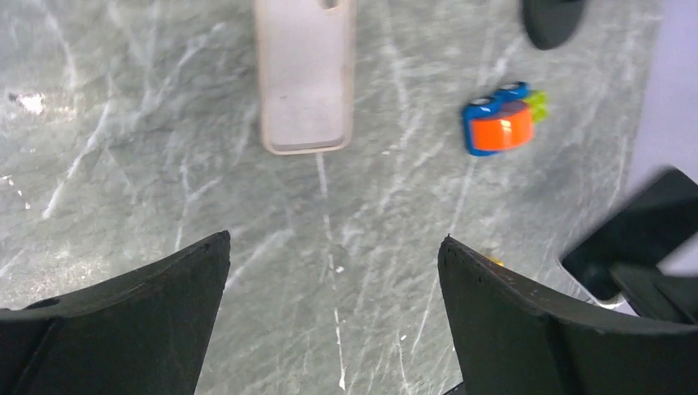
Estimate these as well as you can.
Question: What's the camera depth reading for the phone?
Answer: 34.8 centimeters

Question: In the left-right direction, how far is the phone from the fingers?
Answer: Right: 29.8 centimeters

